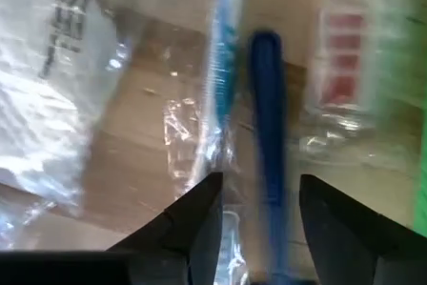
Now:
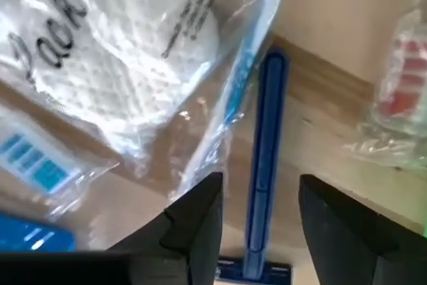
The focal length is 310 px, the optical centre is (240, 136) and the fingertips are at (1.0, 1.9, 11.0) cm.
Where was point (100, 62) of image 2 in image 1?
out of view
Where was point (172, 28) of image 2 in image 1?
[47, 40]
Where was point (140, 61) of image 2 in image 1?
[19, 86]
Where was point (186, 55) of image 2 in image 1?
[72, 72]
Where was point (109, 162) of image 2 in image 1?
[37, 203]
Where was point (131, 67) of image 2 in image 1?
[12, 94]
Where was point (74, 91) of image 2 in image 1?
out of view
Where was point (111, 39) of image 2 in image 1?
out of view
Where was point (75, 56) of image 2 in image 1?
out of view
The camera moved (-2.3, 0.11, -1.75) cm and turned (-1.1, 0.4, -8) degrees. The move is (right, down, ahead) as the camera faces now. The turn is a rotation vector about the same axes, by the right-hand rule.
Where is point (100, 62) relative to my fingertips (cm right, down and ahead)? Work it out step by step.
Match in image 1: out of view, so can't triangulate
Estimated depth ≈ 9.3 cm
Right of the camera = (x - centre x) * depth / focal length = (100 - 240) * 9.3 / 310 = -4.2 cm
Down from the camera = (y - centre y) * depth / focal length = (62 - 136) * 9.3 / 310 = -2.2 cm
From the fingertips = (right, down, depth) - fingertips = (-4.2, -2.2, 9.3) - (1.0, 1.9, 11.0) = (-5.2, -4.1, -1.7) cm
If I closed now, would that point be between the fingertips? no
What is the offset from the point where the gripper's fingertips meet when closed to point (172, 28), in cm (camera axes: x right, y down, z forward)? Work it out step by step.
Match in image 1: (47, 40)
Lens distortion: small
Without the rotation = (47, 40) rotated by (1.1, -0.4, 8) degrees = (58, 7)
Shift in x = 58 - 172 = -114 px
Pixels from centre = 58 - 240 = -182 px
Depth = (focal length * move right - pixels from centre * move ahead) / shift = (310 * (-2.3) - (-182) * (-1.75)) / (-114) = (-713 - 318.5) / (-114) = -1031.5 / (-114) = 9.0 cm
Right of the camera = (x - centre x) * depth / focal length = (172 - 240) * 9.0 / 310 = -2.0 cm
Down from the camera = (y - centre y) * depth / focal length = (28 - 136) * 9.0 / 310 = -3.1 cm
From the fingertips = (right, down, depth) - fingertips = (-2.0, -3.1, 9.0) - (1.0, 1.9, 11.0) = (-3.0, -5.0, -2.0) cm
If I closed now, would that point be between the fingertips? no
